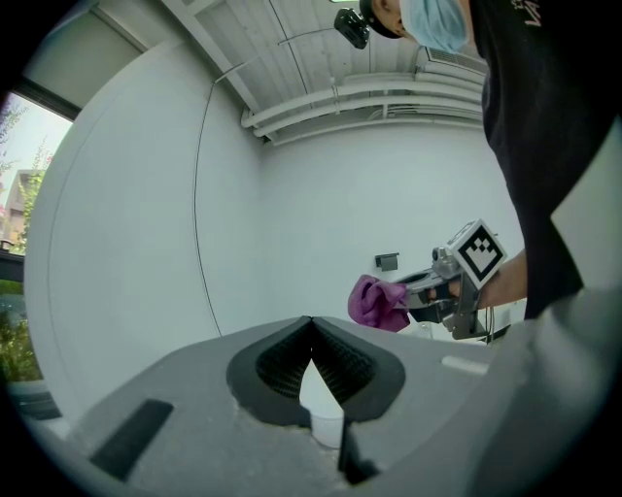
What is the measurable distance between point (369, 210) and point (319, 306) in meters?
0.991

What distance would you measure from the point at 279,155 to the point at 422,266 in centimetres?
191.3

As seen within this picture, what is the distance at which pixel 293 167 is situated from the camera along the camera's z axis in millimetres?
1509

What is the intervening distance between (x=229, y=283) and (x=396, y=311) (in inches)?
40.37

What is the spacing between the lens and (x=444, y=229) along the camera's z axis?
1.052 meters

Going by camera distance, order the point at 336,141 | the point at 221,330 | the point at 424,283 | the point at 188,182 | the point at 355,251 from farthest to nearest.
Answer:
the point at 336,141 > the point at 355,251 > the point at 221,330 > the point at 188,182 > the point at 424,283

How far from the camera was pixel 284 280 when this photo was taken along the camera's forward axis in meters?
1.381

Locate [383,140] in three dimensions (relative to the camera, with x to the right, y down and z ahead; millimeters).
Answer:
(781, -1151, 1295)

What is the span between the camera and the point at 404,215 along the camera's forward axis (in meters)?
1.165

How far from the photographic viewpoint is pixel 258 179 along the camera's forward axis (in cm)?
148.4

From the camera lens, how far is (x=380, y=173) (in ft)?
4.145

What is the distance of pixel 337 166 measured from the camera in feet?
4.524

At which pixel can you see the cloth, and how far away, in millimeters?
(374,302), 198 millimeters

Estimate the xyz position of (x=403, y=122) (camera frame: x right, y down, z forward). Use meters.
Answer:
(1.096, -1.466, 1.255)

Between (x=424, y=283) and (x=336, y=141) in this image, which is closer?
(x=424, y=283)

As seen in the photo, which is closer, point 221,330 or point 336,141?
point 221,330

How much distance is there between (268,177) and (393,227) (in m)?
1.428

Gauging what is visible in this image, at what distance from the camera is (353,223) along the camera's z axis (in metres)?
1.276
